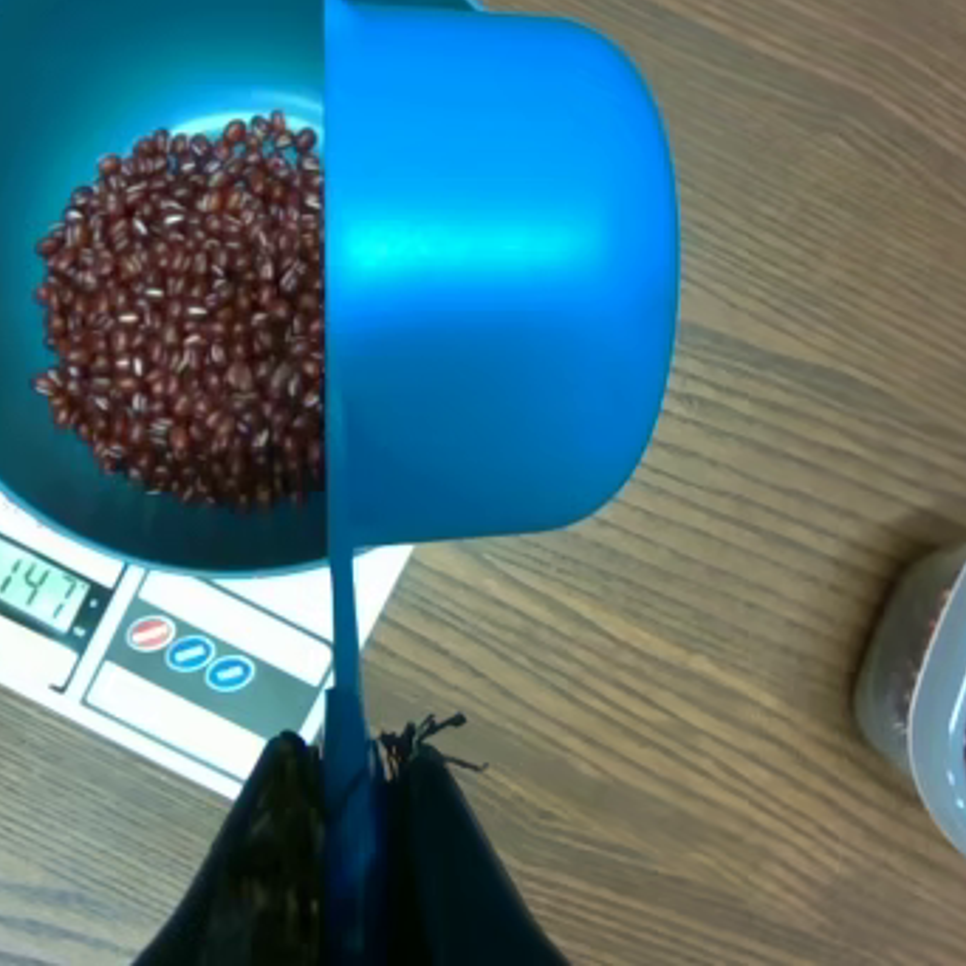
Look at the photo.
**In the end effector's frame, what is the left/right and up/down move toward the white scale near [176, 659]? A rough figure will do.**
left 7 cm, then down 11 cm

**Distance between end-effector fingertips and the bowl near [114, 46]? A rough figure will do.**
roughly 23 cm

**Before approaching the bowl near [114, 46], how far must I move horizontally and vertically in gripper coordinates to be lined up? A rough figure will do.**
left 8 cm, then up 7 cm

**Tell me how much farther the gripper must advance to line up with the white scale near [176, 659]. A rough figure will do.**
roughly 17 cm

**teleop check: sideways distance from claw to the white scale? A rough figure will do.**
left 7 cm

